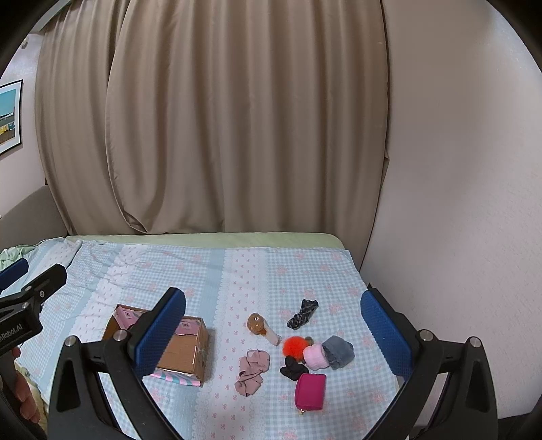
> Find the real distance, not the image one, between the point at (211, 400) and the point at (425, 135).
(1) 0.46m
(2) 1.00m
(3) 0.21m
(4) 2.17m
2
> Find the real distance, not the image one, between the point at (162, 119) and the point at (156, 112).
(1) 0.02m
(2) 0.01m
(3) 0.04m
3
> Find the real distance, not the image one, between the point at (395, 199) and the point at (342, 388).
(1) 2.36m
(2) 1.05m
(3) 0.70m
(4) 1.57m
3
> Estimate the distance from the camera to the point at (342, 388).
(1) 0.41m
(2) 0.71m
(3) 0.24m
1
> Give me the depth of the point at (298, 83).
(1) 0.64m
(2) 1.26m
1
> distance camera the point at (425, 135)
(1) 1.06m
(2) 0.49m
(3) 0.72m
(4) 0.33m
2
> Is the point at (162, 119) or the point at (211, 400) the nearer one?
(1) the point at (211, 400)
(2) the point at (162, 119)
1
